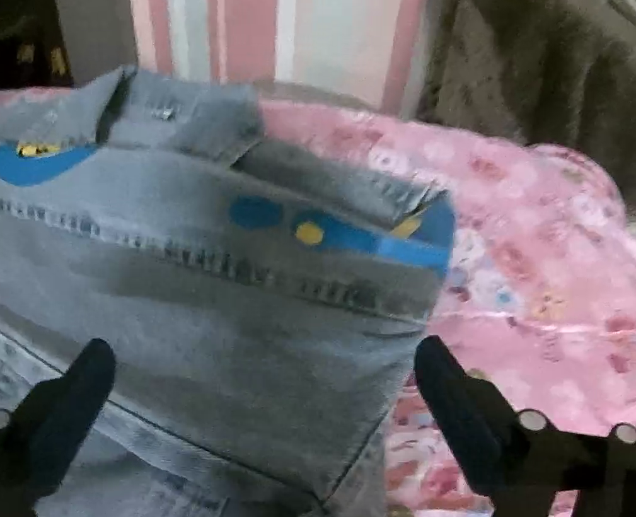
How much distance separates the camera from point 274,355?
0.161 m

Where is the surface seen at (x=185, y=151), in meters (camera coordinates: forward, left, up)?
(0.234, 0.085, 0.069)

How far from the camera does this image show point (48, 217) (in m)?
0.193

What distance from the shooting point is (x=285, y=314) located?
0.175 metres

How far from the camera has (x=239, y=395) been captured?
146 millimetres

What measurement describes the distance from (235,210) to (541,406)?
0.191 m

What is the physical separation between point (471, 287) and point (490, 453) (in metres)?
0.157

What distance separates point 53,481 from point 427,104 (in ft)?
2.738

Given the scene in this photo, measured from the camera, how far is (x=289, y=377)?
0.155 meters

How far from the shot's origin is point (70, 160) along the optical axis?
0.193 m

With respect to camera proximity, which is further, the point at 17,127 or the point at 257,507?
the point at 17,127

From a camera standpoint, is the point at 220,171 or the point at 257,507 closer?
the point at 257,507

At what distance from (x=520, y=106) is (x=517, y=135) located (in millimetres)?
32

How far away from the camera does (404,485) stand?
0.144 metres

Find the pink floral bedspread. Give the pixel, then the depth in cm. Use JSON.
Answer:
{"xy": [546, 256], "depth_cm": 24.0}

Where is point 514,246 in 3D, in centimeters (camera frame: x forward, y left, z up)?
(24.2, -13.5, 0.6)

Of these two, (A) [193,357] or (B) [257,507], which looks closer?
(B) [257,507]

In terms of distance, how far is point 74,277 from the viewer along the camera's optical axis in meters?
0.169
